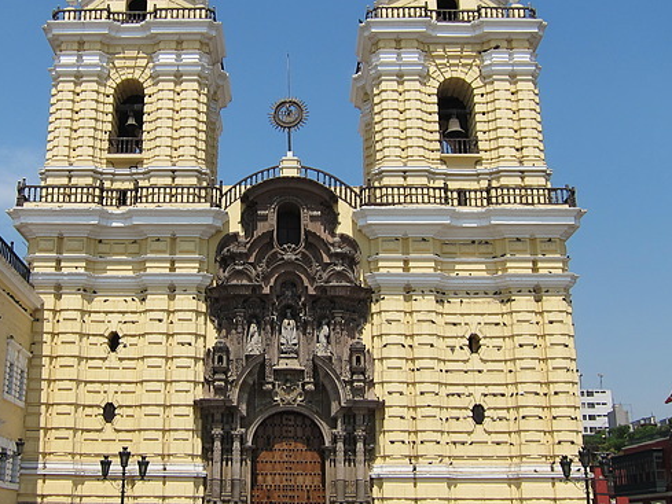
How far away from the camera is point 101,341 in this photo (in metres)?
29.8

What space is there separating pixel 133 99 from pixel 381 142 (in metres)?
9.35

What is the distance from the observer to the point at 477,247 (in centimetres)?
3172

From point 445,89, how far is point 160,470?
55.4ft

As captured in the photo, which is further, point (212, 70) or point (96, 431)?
point (212, 70)

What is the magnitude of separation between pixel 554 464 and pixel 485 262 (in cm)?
669

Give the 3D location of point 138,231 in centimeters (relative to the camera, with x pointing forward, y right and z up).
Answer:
(3084, -650, 68)

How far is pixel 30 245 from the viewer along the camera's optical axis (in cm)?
3063

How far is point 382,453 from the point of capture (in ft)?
96.1

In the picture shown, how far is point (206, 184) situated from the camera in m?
32.1

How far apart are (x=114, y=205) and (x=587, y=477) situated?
682 inches

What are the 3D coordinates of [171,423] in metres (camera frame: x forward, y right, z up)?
(28.92, -5.06, -5.28)

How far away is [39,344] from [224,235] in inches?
272

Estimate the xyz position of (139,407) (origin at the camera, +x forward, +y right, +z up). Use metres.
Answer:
(29.20, -6.10, -4.83)

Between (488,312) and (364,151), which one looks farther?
(364,151)

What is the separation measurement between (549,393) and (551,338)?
67.4 inches

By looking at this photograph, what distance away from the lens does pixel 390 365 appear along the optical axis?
29.8m

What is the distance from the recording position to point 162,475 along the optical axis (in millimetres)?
28452

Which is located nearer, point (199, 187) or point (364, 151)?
point (199, 187)

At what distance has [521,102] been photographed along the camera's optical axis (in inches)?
1314

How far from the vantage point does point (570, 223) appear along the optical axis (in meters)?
31.3
